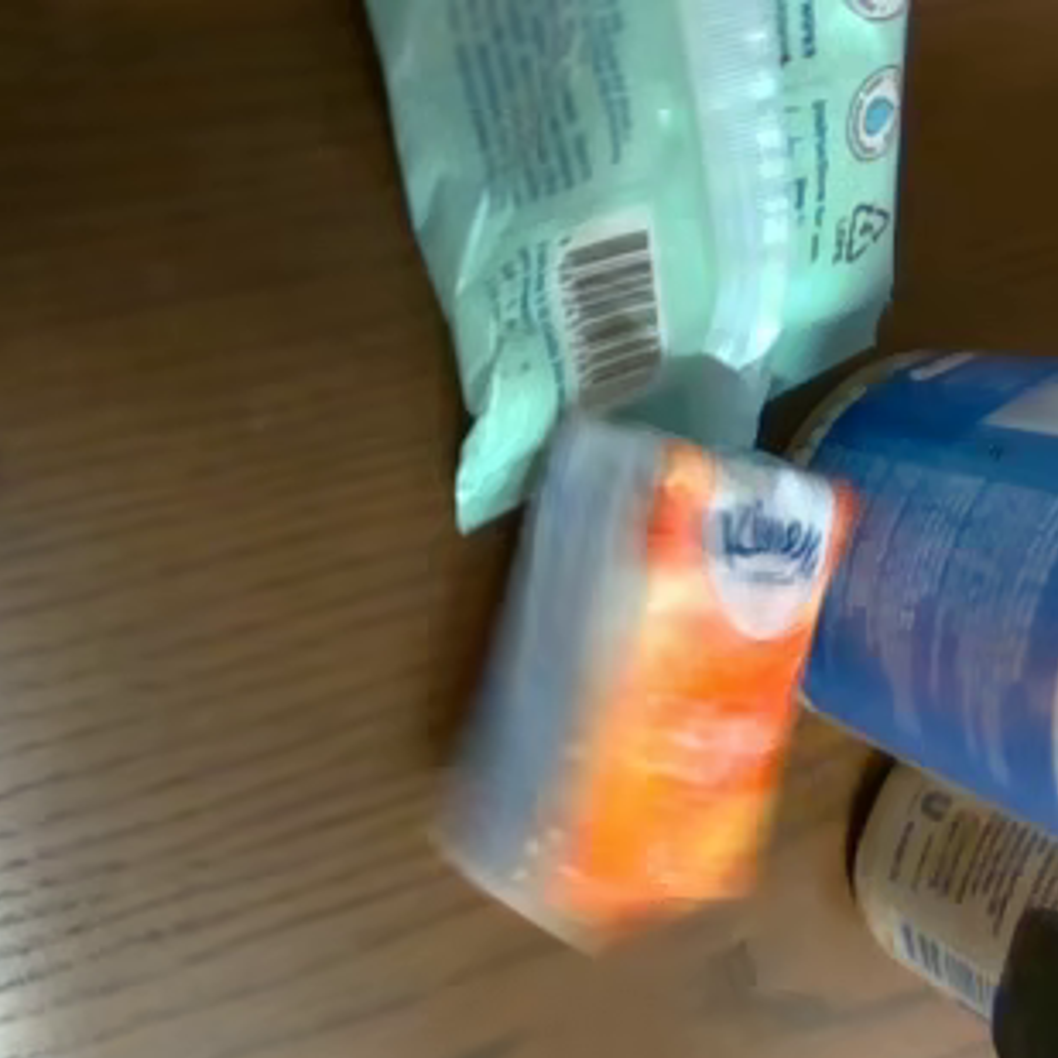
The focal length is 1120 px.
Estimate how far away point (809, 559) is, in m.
0.163
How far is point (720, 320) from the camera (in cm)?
16.6
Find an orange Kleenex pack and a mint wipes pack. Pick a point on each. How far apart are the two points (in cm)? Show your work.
Orange Kleenex pack: pixel (638, 707), depth ≈ 16.3 cm
Mint wipes pack: pixel (645, 138), depth ≈ 15.1 cm
Offset across the image ≈ 7.8 cm
Depth offset = 16.3 - 15.1 = 1.2 cm
Distance = sqrt(offset across the image^2 + depth offset^2) = sqrt(7.8^2 + 1.2^2) = 7.9 cm
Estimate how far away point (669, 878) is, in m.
0.177
